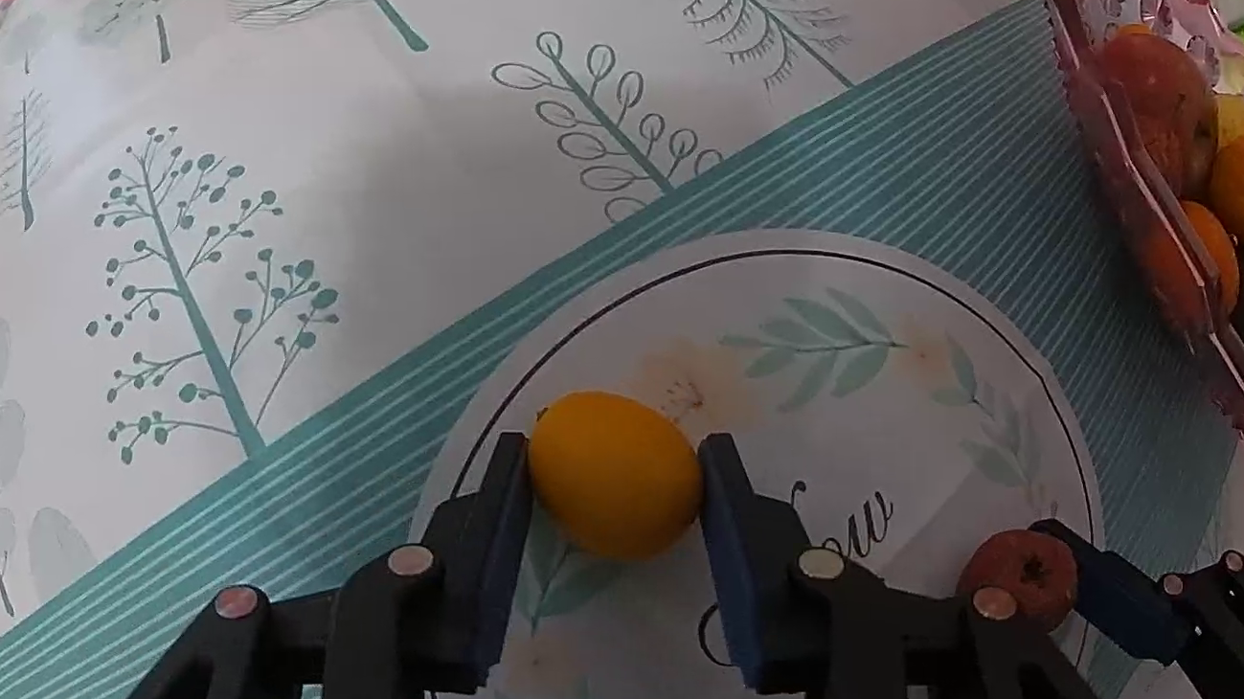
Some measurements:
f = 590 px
Question: Find the true width of the yellow fruit at column 614, row 485.
Answer: 3.0 cm

Question: The yellow fruit at column 614, row 485 — depth?
Answer: 10.3 cm

